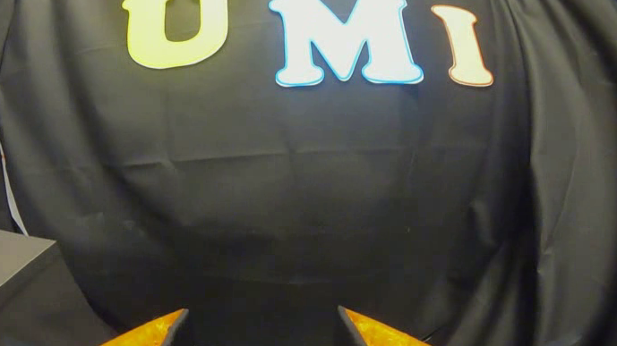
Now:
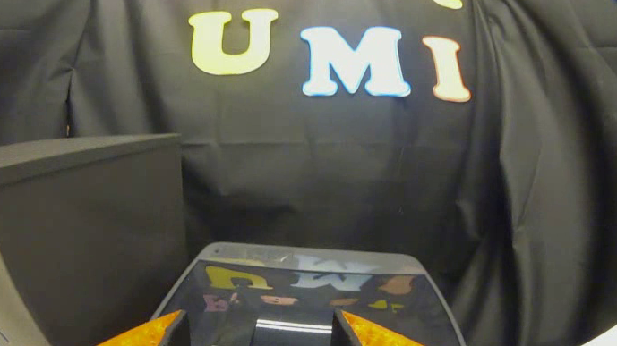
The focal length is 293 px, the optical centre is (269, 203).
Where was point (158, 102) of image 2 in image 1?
[93, 114]
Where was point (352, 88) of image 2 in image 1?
[344, 75]
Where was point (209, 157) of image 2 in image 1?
[164, 180]
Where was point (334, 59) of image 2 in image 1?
[317, 35]
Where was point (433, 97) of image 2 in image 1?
[450, 83]
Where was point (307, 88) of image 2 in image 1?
[283, 78]
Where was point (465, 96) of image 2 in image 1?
[487, 79]
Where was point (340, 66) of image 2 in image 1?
[326, 45]
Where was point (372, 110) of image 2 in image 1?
[373, 104]
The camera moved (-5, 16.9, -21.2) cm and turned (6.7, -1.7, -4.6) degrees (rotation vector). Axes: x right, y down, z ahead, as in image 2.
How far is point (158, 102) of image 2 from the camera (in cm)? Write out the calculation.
Match in image 1: (93, 114)
Lens distortion: too large to triangulate
Depth ≈ 92.1 cm
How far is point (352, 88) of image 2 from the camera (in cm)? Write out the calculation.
Match in image 1: (344, 75)
Lens distortion: too large to triangulate
Depth ≈ 85.6 cm
